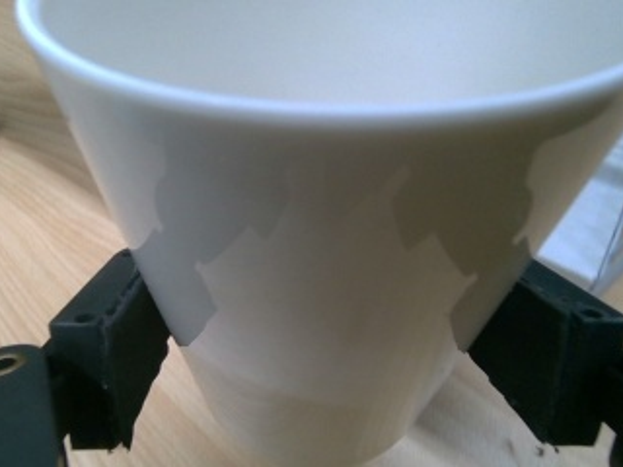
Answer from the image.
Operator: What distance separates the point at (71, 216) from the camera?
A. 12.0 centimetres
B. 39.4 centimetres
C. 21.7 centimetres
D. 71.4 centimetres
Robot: C.
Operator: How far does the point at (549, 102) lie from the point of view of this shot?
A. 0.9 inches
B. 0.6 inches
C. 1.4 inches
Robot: C.
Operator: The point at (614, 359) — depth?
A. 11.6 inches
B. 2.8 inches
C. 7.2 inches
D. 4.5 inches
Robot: B.
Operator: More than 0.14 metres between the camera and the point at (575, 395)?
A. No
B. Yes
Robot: A.
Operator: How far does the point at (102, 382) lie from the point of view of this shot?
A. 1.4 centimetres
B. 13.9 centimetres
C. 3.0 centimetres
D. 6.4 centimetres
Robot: D.
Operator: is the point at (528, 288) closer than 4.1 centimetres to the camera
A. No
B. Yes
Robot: A.
